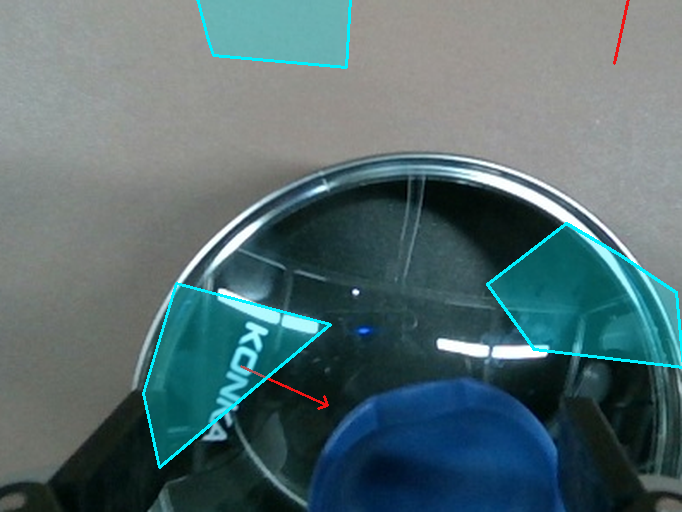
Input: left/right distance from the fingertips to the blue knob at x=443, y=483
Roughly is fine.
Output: Right by 2 cm.
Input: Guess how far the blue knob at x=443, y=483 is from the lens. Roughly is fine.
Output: 16 cm.
